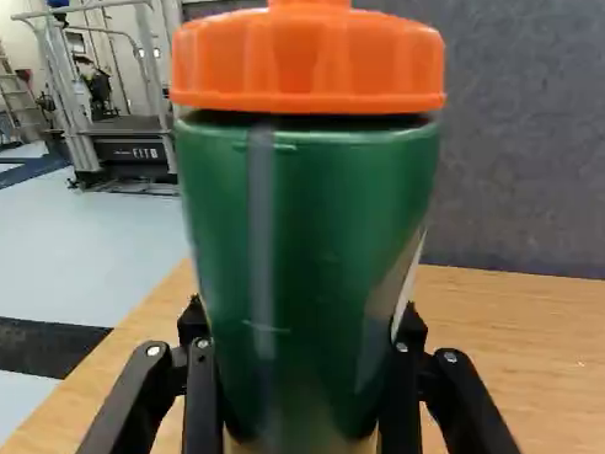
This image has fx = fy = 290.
Out of pixel (551, 289) and pixel (122, 110), which is closer in?
(A) pixel (122, 110)
(B) pixel (551, 289)
Answer:
(B)
Out of pixel (506, 204) and pixel (1, 372), which is closer in?
(A) pixel (506, 204)
(B) pixel (1, 372)
Answer:
(A)
Out of pixel (35, 199) and pixel (534, 68), which is closer in?
(A) pixel (534, 68)
(B) pixel (35, 199)
Answer:
(A)
Work out how far pixel (525, 239) is from the camera's viewpoint.
(A) 546 millimetres
(B) 312 millimetres
Answer:
(A)
Give me the direct distance from pixel (551, 289) to pixel (35, 199).
(A) 3757 millimetres
(B) 10280 millimetres
(C) 2271 millimetres
(D) 6214 millimetres
Answer:
(A)
If you measured straight from pixel (506, 204) to pixel (122, 110) with a ruler, what would you get?
(A) 10460 millimetres
(B) 6861 millimetres
Answer:
(B)
